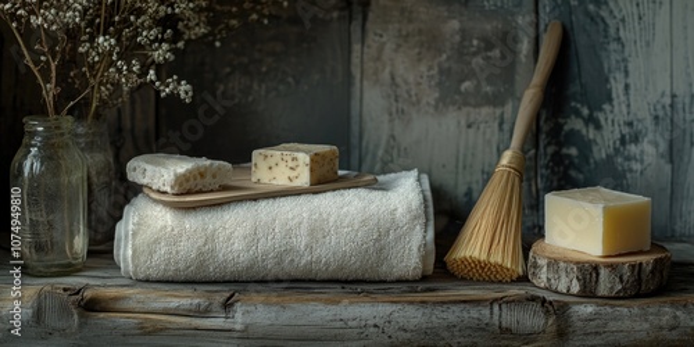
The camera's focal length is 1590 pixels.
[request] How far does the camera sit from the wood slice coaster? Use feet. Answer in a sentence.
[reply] I'd estimate 5.0 ft.
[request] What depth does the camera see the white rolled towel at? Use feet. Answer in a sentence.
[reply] I'd say 5.1 ft.
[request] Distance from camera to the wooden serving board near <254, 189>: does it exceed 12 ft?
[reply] Nope.
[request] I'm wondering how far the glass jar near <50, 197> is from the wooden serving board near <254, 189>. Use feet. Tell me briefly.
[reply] Roughly 0.7 ft.
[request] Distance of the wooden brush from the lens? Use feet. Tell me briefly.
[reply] Roughly 5.3 ft.
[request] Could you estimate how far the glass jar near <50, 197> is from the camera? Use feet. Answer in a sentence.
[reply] The depth is 5.2 ft.
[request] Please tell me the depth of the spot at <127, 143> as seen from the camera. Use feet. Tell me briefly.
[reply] Around 5.8 ft.
